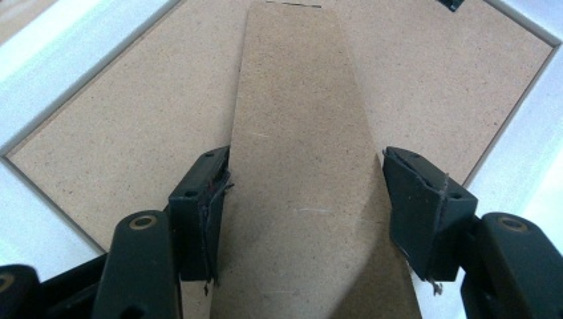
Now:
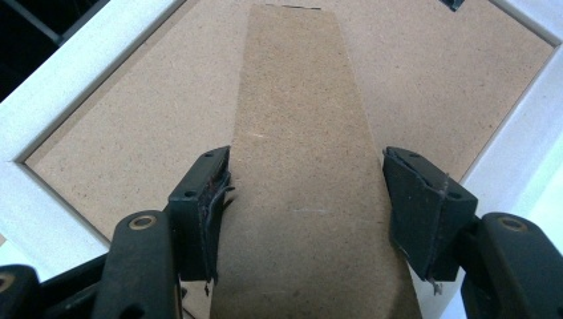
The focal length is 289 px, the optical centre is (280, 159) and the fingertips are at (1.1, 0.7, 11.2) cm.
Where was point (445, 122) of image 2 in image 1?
[449, 120]
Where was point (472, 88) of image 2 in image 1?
[474, 86]
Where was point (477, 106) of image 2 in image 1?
[481, 104]
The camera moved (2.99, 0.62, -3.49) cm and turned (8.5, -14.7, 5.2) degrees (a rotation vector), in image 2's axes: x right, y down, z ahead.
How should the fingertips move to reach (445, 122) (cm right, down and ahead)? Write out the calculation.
In image 1: (449, 120)
Lens distortion: small
Without the rotation = (449, 120) rotated by (-8.5, 14.7, -5.2) degrees = (562, 138)
Disparity in x = 562 - 445 = 117 px
Pixels from centre = 562 - 280 = 282 px
Depth = (focal length * move right - pixels from centre * move ahead) / disparity = (289 * 2.99 - 282 * (-3.49)) / 117 = (864.11 - (-984.18)) / 117 = 1848.29 / 117 = 15.8 cm
Right of the camera = (x - centre x) * depth / focal length = (445 - 280) * 15.8 / 289 = 9.0 cm
Down from the camera = (y - centre y) * depth / focal length = (122 - 159) * 15.8 / 289 = -2.0 cm
From the fingertips = (right, down, depth) - fingertips = (9.0, -2.0, 15.8) - (1.1, 0.7, 11.2) = (7.9, -2.7, 4.6) cm
Would closing now pinch that exact spot? no
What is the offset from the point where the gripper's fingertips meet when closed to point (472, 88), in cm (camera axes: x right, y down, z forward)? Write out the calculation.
In image 1: (474, 86)
Lens distortion: small
Without the rotation = (474, 86) rotated by (-8.5, 14.7, -5.2) degrees = (589, 94)
Disparity in x = 589 - 472 = 117 px
Pixels from centre = 589 - 280 = 309 px
Depth = (focal length * move right - pixels from centre * move ahead) / disparity = (289 * 2.99 - 309 * (-3.49)) / 117 = (864.11 - (-1078.41)) / 117 = 1942.52 / 117 = 16.6 cm
Right of the camera ~ 11.2 cm
Down from the camera ~ -4.1 cm
From the fingertips = (right, down, depth) - fingertips = (11.2, -4.1, 16.6) - (1.1, 0.7, 11.2) = (10.1, -4.8, 5.4) cm
Would closing now pinch that exact spot? no
